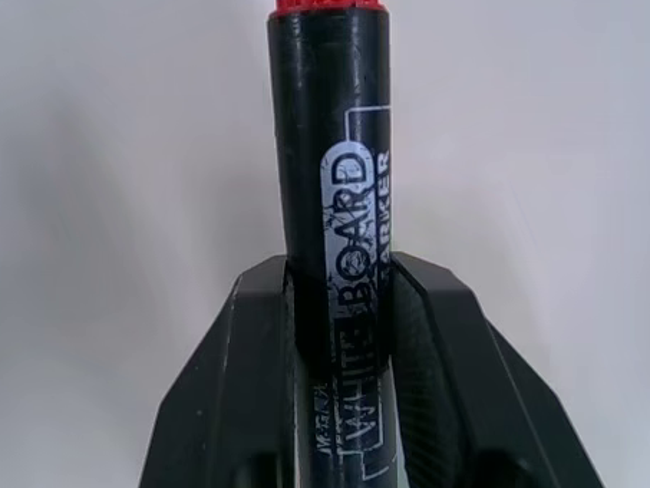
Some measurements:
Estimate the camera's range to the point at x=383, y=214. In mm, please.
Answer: about 86 millimetres
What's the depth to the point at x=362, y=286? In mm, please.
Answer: about 86 millimetres
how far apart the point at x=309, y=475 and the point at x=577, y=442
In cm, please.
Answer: about 5.0 centimetres
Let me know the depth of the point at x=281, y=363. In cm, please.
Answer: about 6.5 centimetres
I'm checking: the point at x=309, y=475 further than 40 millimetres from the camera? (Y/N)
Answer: Y
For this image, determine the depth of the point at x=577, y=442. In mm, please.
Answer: about 62 millimetres
